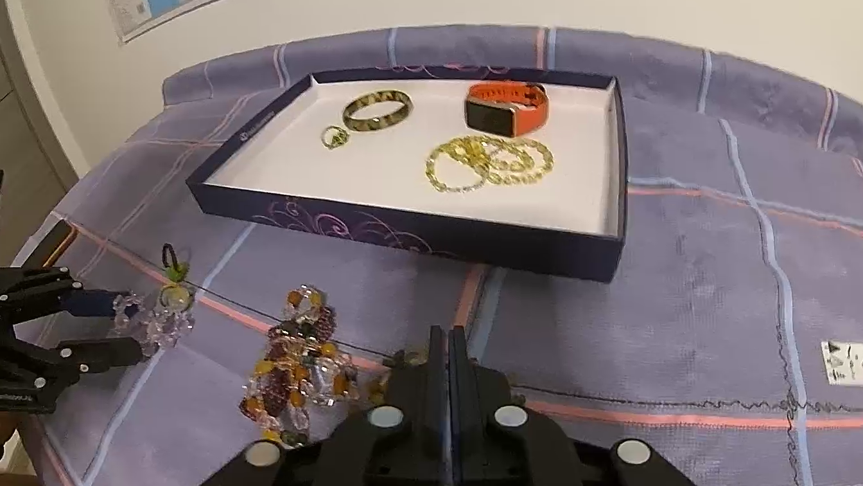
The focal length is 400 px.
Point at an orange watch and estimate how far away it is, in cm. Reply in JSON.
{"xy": [497, 107], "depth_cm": 26.9}
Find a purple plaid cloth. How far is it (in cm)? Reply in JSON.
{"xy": [765, 243], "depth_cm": 17.7}
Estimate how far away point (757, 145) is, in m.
0.242
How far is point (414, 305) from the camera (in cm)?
19.1
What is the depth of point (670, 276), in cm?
17.8
